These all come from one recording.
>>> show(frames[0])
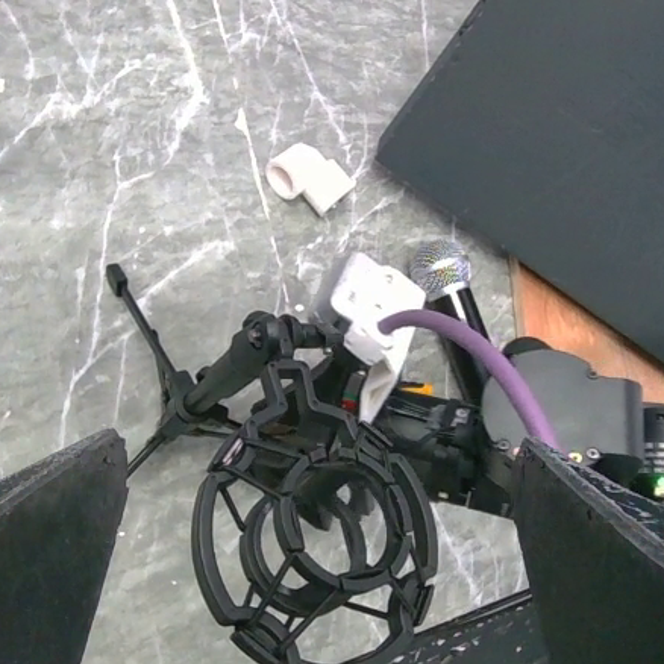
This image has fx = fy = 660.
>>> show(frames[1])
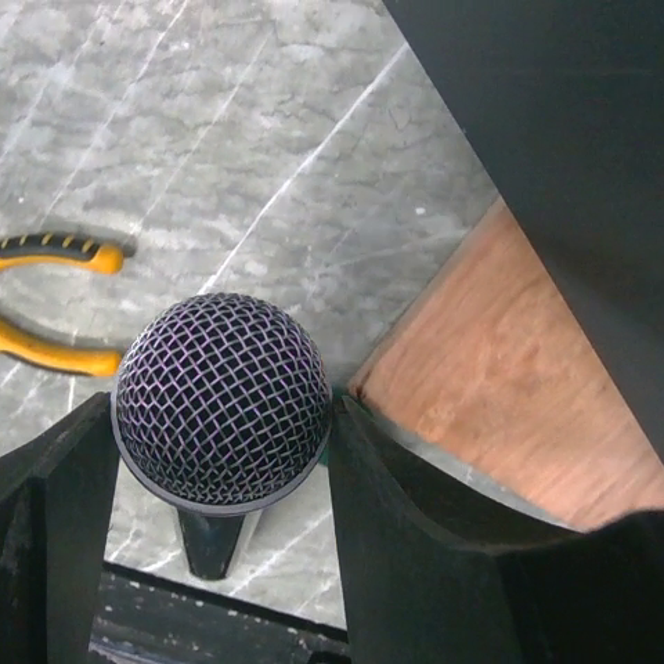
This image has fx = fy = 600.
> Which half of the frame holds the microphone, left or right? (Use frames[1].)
left
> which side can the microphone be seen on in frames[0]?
right
